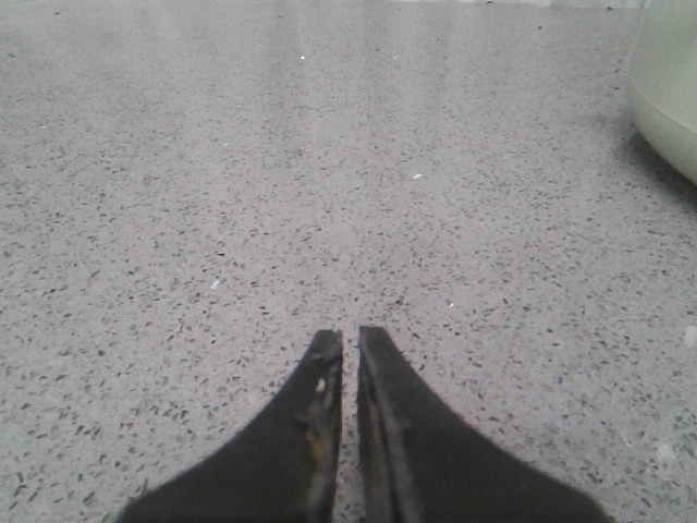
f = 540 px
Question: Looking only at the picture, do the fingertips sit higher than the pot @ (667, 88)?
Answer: no

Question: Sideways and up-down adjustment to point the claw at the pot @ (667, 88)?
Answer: right: 5.6 inches; up: 2.0 inches

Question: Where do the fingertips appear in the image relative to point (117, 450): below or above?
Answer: above

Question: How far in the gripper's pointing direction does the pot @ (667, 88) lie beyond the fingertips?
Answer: approx. 5.9 inches

